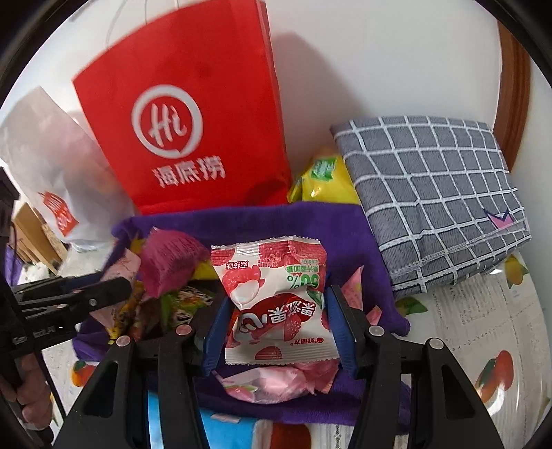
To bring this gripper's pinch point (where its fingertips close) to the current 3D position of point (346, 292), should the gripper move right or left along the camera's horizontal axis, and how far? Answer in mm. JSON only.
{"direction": "right", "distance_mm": 45}

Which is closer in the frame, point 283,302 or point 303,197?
point 283,302

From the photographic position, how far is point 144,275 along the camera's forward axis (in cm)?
15.9

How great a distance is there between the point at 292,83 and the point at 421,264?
28.3cm

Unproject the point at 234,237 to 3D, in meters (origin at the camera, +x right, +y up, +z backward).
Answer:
(-0.057, -0.003, -0.256)

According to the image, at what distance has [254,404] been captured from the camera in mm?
113

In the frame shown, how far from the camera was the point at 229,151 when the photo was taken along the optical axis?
201mm

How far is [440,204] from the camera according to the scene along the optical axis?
20.3cm

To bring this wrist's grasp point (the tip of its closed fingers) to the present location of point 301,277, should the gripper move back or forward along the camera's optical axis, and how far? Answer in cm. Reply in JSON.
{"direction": "back", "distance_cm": 2.6}

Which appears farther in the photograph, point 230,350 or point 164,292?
point 164,292

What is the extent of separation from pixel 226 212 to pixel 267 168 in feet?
0.237

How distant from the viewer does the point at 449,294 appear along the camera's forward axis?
0.569ft

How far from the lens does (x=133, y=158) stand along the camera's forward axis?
0.198 meters

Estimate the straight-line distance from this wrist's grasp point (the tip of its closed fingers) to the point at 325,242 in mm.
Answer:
109

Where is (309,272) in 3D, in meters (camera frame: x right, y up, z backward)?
(0.015, -0.019, -0.106)

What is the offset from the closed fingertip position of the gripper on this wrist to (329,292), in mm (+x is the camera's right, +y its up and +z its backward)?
(25, 6, 21)

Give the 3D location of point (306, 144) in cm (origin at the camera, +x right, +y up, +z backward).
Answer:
(4.2, 14.5, -31.9)

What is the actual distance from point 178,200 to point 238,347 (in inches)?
8.35

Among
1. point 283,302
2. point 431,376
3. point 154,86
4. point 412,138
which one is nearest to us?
point 431,376

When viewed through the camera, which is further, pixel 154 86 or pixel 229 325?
pixel 154 86

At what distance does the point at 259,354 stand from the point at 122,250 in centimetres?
25.6

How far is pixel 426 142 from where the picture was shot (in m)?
0.225

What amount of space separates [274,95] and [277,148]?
0.057m

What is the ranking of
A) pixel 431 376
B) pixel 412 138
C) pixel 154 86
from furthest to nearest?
pixel 412 138 → pixel 154 86 → pixel 431 376

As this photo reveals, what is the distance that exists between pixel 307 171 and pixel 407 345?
22.3 centimetres

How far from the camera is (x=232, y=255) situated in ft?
0.368

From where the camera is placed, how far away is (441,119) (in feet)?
0.729
